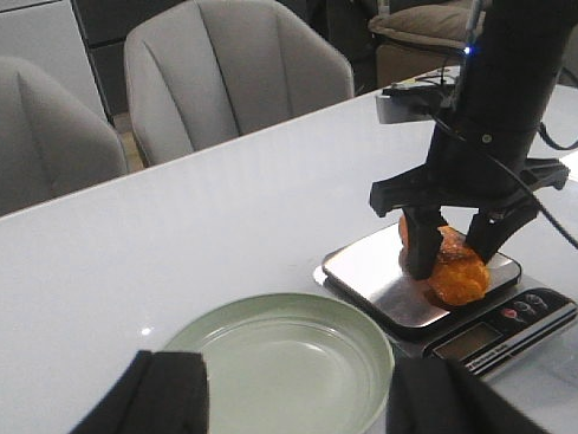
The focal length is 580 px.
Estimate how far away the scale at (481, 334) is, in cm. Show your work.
True size ~ 21.1 cm
Opposite edges: (318, 267), (555, 332)
Size in pixels = sqrt((555 - 318)**2 + (332 - 267)**2) = 246 px
Depth = focal length * true size / size in pixels = 580 * 21.1 / 246 = 49.7 cm
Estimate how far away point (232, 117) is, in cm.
127.2
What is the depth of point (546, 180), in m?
0.44
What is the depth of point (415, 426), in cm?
9.3
